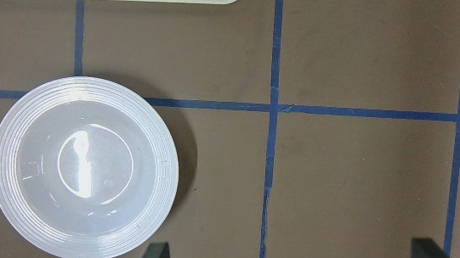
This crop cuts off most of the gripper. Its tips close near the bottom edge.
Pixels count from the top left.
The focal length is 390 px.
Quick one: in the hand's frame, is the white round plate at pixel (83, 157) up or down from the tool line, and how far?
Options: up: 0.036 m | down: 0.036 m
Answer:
down: 0.036 m
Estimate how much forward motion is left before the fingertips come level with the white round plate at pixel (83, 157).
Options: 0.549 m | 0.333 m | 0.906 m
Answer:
0.333 m
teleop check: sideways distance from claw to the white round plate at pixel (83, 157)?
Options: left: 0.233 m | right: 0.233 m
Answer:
left: 0.233 m
